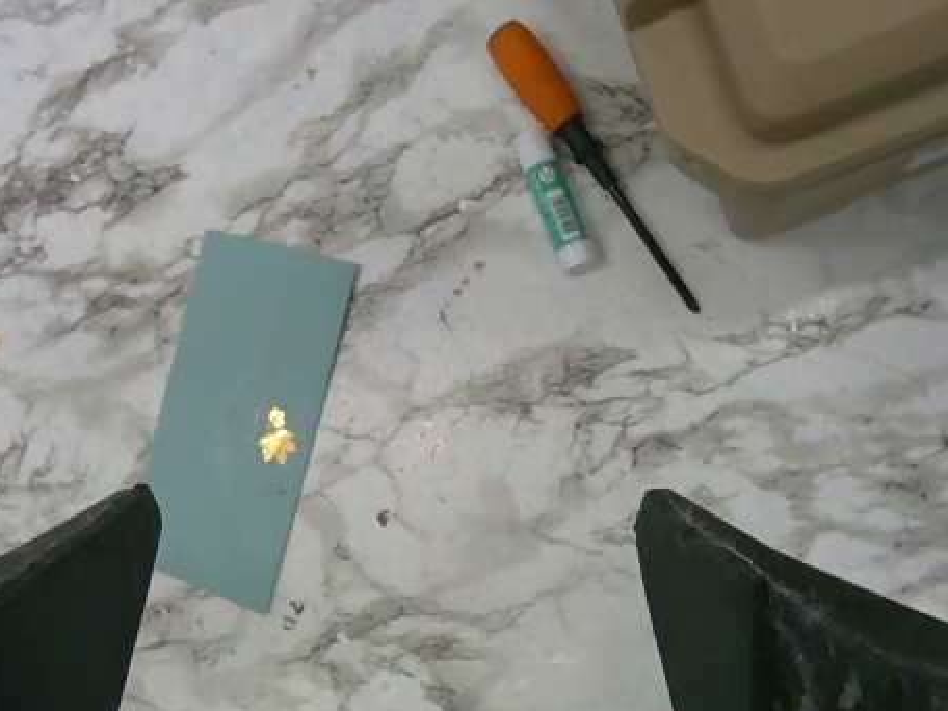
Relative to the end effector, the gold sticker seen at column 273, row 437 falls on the left.
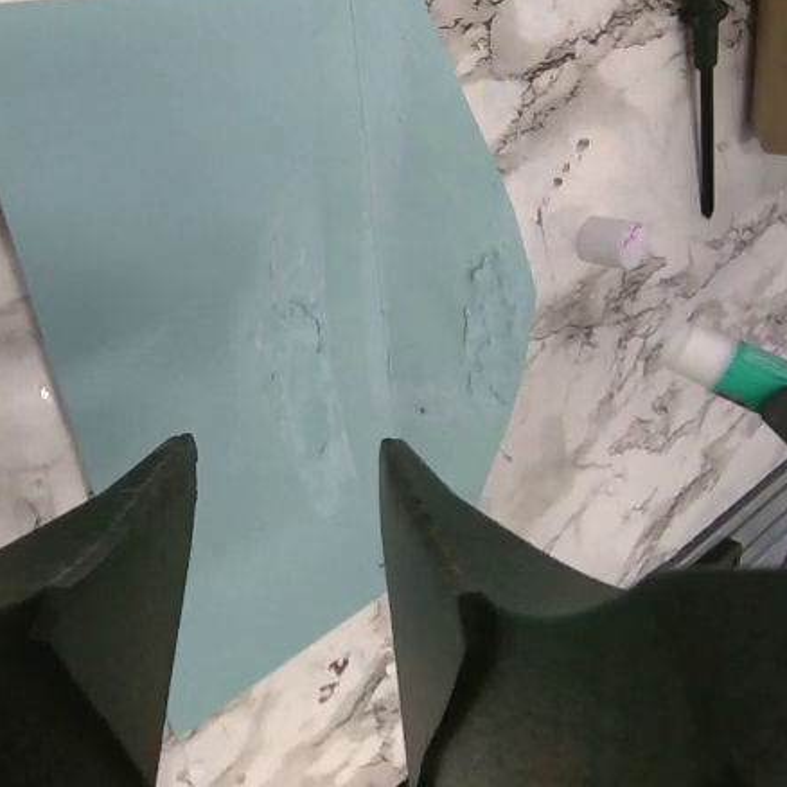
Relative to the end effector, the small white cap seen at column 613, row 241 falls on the right.
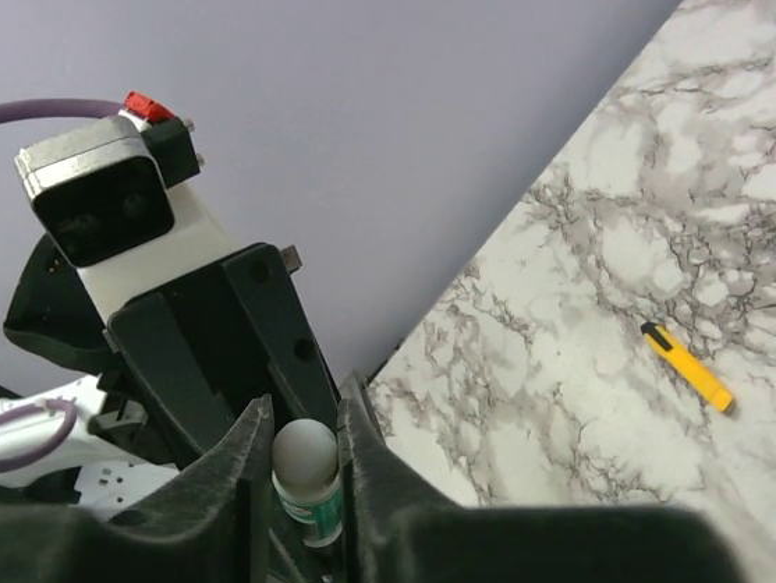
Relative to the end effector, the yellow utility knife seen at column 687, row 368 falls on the right.
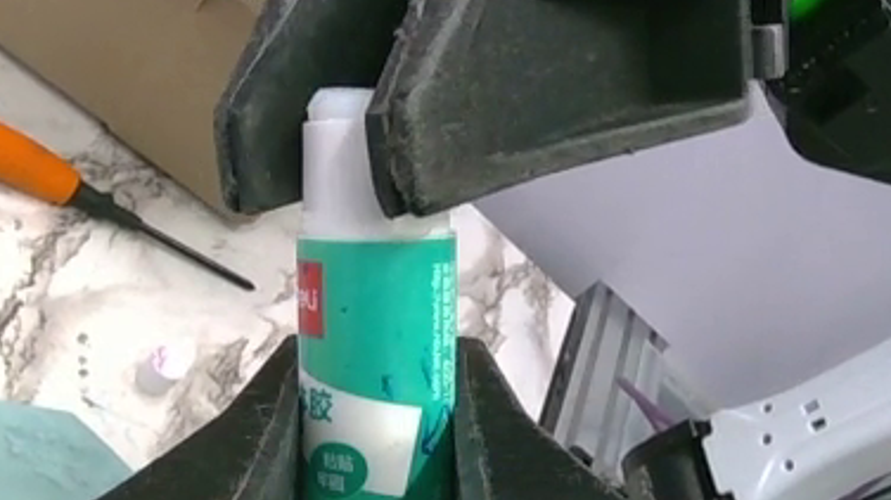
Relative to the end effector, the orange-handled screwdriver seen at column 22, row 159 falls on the left.
